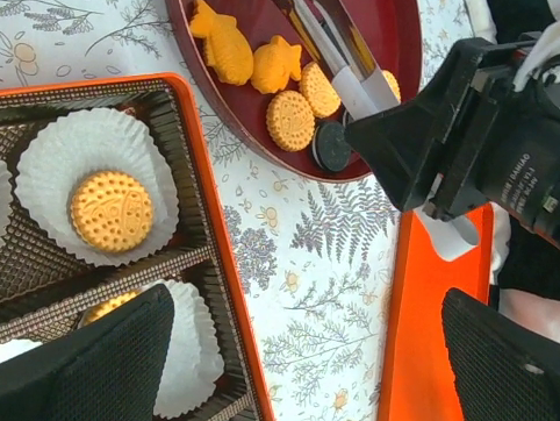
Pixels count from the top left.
> With fingertips that can travel 100 millimeters in a straight line, would the gripper manage to reach the orange cookie at <287, 113>?
nope
> As pictured, are the gripper fingers to the right or the left of the fish-shaped cookie at <213, 26>?
right
> If we drive the gripper forward 500 millimeters, do the fingertips go past the point where they'd be even with the fish-shaped cookie at <213, 26>?
yep
> On screen, relative to the orange cookie at <287, 113>, is the fish-shaped cookie at <213, 26> up or down?
up
